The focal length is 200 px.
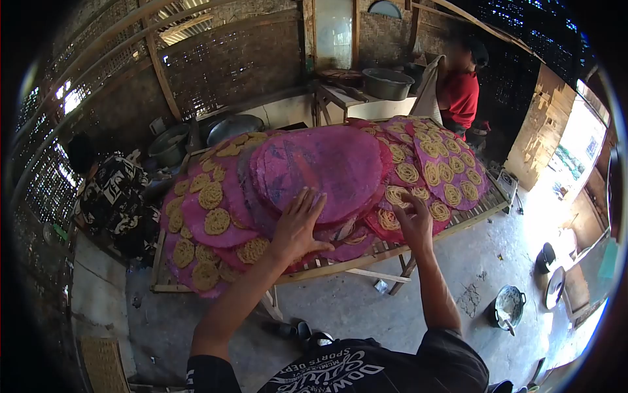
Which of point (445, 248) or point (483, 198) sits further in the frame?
point (445, 248)

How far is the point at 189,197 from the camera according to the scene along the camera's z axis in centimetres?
50.9

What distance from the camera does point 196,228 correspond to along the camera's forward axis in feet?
1.522

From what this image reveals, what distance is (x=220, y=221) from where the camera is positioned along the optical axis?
1.539 ft

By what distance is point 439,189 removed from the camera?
1.731 feet

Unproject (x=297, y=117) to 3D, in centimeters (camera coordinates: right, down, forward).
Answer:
(-16.7, -70.6, 176.5)

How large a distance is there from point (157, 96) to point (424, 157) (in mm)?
1728

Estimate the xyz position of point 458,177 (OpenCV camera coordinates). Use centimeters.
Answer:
(49.0, -5.5, 55.7)

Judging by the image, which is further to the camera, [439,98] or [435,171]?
[439,98]

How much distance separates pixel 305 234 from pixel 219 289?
242 mm

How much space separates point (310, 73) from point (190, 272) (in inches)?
66.85

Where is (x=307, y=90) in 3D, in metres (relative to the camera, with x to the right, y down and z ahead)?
(-0.067, -0.903, 1.600)

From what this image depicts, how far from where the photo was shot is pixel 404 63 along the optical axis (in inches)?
67.65

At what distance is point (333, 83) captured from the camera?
1.319m

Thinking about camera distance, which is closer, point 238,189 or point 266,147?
point 238,189

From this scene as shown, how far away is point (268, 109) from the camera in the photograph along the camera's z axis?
161.6 cm

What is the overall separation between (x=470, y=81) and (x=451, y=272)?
133.3 centimetres

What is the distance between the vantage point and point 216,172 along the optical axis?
550 mm

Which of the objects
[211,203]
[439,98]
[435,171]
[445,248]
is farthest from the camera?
[445,248]

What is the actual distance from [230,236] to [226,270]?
0.086 m

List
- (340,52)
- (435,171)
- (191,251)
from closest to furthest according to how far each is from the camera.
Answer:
(191,251), (435,171), (340,52)

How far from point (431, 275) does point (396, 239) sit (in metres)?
0.147

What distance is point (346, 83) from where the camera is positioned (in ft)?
4.234
